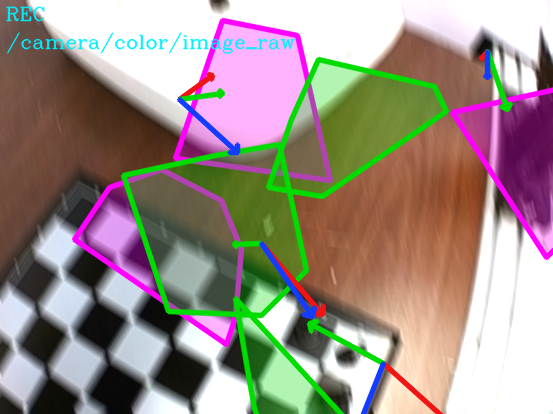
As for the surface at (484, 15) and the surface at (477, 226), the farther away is the surface at (484, 15).
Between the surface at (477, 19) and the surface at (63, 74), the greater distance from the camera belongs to the surface at (477, 19).
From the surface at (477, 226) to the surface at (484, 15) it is 13.8 inches.
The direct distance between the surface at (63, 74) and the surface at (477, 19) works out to 21.7 inches.
